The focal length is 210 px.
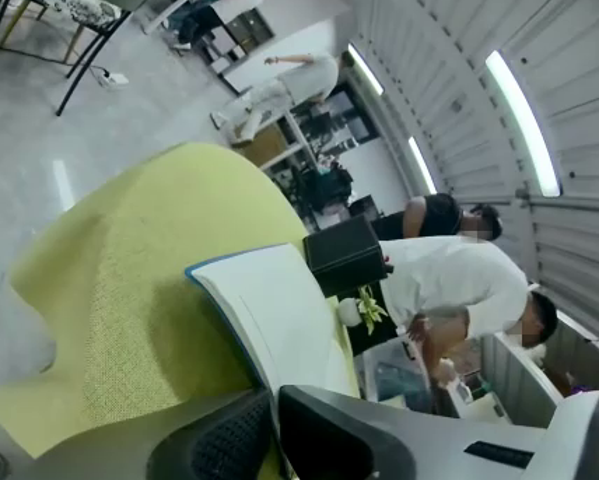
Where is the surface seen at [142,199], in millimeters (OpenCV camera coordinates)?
(-79, -24, 92)

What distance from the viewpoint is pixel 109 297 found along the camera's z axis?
0.059 metres

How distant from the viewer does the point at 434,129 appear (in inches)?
127.83

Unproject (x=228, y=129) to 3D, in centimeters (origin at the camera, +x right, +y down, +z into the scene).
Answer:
(-82.6, -139.7, 246.5)

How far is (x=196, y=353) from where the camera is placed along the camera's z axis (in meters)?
0.083

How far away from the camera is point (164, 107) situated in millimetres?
1332

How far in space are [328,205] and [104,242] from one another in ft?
12.873

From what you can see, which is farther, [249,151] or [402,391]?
[249,151]

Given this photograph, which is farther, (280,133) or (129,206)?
(280,133)

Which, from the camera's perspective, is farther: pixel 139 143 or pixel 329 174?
pixel 329 174

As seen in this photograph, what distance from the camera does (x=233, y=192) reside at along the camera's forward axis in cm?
19.8

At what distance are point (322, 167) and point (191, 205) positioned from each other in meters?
3.813

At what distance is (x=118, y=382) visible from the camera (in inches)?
1.84

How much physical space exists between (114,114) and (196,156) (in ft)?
4.216

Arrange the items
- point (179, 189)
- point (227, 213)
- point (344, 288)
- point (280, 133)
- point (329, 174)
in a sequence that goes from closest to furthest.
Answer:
point (179, 189) < point (227, 213) < point (344, 288) < point (280, 133) < point (329, 174)

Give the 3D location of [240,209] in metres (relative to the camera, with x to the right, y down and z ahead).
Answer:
(-0.056, -0.031, 0.199)

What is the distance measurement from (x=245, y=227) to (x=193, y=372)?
137 mm

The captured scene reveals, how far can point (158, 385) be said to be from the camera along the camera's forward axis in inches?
2.34

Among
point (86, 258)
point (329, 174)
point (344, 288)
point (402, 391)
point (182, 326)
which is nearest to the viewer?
point (86, 258)

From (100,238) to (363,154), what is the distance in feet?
18.812

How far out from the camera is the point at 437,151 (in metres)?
3.509

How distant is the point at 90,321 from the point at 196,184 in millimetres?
118

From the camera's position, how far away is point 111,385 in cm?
4.4
